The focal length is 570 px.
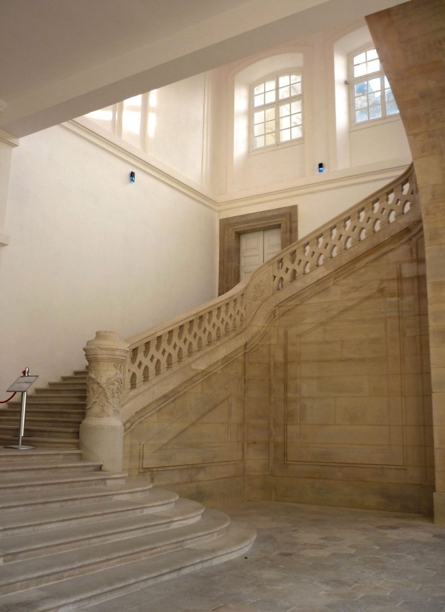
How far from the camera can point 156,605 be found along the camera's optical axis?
3.76m

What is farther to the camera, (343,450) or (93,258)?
(93,258)

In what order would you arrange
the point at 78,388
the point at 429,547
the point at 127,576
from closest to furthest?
the point at 127,576
the point at 429,547
the point at 78,388

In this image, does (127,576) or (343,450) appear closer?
(127,576)

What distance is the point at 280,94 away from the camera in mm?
15117

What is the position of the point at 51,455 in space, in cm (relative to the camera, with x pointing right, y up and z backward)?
(-191, -167, -639)

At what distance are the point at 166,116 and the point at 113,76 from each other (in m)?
6.32

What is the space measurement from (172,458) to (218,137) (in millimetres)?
10141

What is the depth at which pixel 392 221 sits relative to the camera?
360 inches

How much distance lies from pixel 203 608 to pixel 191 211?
1109 centimetres

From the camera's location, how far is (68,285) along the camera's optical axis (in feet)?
33.6

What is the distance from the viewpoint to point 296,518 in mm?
7582

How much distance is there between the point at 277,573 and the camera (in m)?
4.69

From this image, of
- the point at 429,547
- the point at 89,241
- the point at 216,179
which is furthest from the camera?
the point at 216,179

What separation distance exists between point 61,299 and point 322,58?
348 inches

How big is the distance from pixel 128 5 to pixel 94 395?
14.6 ft

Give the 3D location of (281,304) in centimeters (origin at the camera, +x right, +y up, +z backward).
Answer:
(100, 3, -972)

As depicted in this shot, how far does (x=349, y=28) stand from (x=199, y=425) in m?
10.3

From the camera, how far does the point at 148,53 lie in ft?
23.3

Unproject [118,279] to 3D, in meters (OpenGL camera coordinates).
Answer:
(-2.08, 0.53, -11.37)

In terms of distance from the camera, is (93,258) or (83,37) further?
(93,258)

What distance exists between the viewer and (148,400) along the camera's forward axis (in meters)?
7.38

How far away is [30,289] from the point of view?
9484 mm
